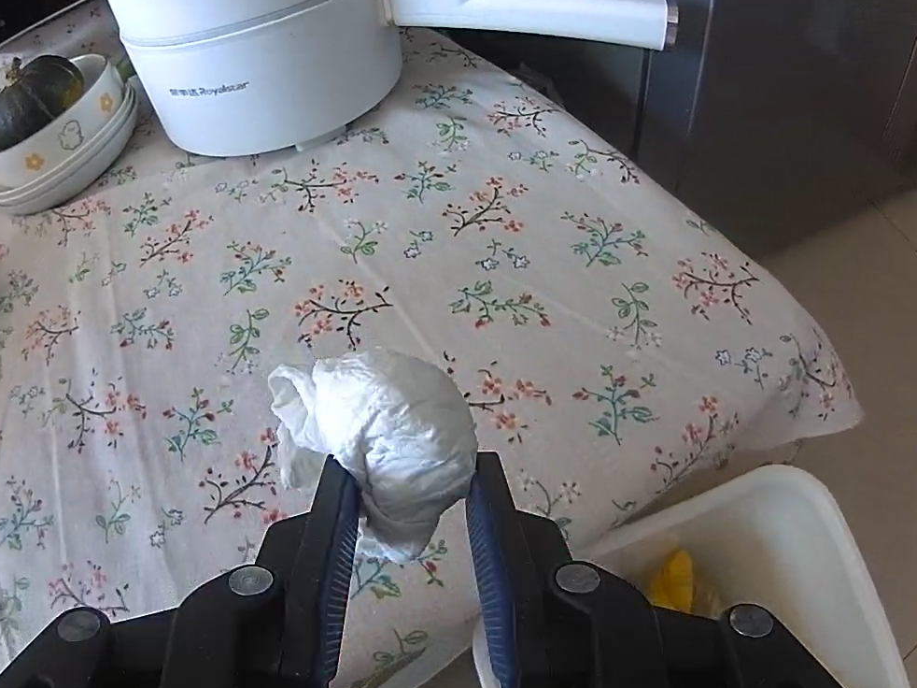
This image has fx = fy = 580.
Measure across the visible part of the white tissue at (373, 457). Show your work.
True span: about 4.4 cm
Edge pixels: (283, 472), (477, 440)
Span in the image = sqrt((477 - 283)^2 + (472 - 440)^2) = 197 px
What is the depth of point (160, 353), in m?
0.323
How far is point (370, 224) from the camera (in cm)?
36.4
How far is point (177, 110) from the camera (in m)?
0.383
